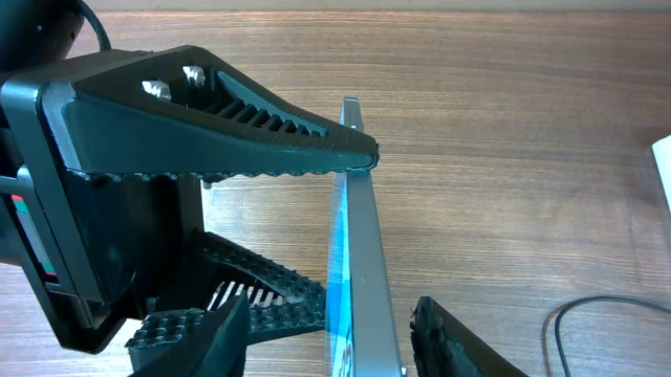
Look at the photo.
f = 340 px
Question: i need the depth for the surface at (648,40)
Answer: 47.0 cm

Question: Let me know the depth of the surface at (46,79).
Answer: 8.1 cm

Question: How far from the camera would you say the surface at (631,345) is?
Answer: 34.2 cm

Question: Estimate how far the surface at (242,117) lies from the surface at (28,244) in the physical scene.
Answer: 7.8 cm

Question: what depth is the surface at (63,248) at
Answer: 10.2 cm

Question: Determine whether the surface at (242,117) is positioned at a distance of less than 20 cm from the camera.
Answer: Yes

